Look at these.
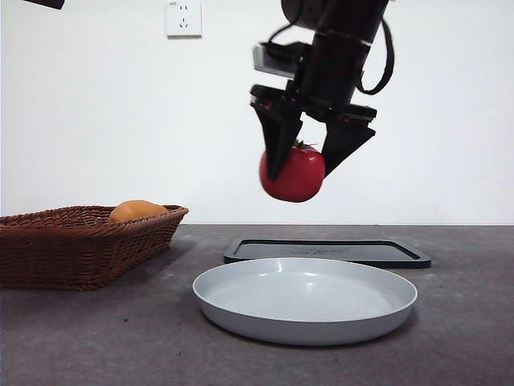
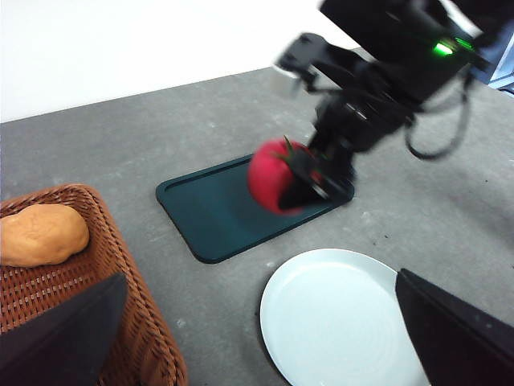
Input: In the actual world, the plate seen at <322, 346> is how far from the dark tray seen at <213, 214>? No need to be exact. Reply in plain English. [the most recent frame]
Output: The plate seen at <322, 346> and the dark tray seen at <213, 214> sit about 0.22 m from each other.
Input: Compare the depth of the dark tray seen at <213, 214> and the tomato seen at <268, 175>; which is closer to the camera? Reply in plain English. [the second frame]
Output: Comparing how far the dark tray seen at <213, 214> and the tomato seen at <268, 175> are from the camera, the nearer is the tomato.
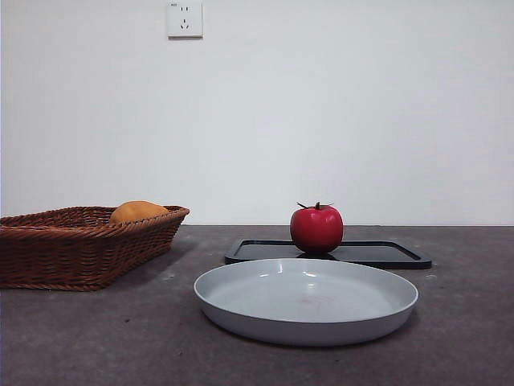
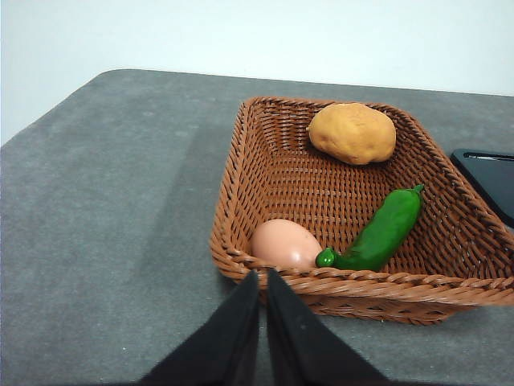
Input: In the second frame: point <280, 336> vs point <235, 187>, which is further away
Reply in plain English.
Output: Looking at point <280, 336> and point <235, 187>, the one further back is point <235, 187>.
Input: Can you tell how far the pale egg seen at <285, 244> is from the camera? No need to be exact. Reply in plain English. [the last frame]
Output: The range from the camera to the pale egg seen at <285, 244> is 0.24 m.
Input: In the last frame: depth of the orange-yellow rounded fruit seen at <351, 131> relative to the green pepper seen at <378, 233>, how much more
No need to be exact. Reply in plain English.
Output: Measured from the camera, the orange-yellow rounded fruit seen at <351, 131> sits behind the green pepper seen at <378, 233> by 0.10 m.
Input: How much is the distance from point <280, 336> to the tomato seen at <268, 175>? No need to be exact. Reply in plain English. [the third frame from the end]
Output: As the crow flies, point <280, 336> to the tomato seen at <268, 175> is 0.17 m.
